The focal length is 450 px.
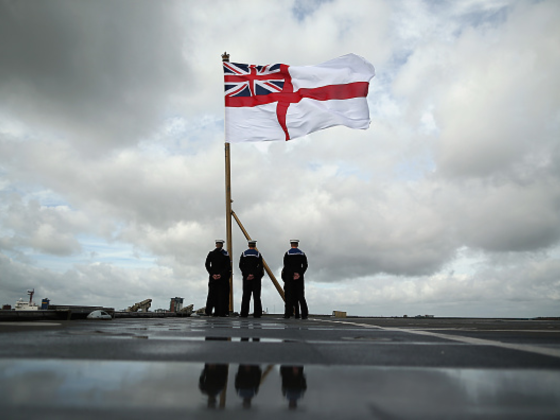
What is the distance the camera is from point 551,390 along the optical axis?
1.21 m

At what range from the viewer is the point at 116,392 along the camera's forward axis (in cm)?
112

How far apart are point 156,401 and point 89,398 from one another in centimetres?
16

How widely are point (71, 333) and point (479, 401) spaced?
306 cm

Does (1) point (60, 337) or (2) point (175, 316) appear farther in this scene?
(2) point (175, 316)

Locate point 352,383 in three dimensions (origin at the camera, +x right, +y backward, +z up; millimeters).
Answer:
(208, -1301, -498)

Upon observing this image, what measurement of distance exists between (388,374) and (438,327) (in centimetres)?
489

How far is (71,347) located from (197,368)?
100 cm

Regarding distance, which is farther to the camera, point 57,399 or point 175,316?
point 175,316

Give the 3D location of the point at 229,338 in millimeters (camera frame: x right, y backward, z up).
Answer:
(-347, -3135, -889)

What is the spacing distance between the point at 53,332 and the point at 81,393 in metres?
2.66

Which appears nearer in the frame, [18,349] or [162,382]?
[162,382]

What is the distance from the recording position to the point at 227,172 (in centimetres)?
1323

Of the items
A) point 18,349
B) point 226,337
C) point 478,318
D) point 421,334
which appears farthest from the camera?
point 478,318

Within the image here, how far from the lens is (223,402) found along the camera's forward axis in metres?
1.03

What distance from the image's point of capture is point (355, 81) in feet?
43.2

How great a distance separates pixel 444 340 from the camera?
125 inches

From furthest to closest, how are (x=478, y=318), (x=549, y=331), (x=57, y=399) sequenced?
(x=478, y=318) > (x=549, y=331) > (x=57, y=399)

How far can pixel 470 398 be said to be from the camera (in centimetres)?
112

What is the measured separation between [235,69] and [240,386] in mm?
13387

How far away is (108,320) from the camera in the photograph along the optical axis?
7090 mm

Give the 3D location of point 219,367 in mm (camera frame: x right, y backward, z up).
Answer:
(-214, -1608, -557)

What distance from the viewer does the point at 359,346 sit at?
2545 mm
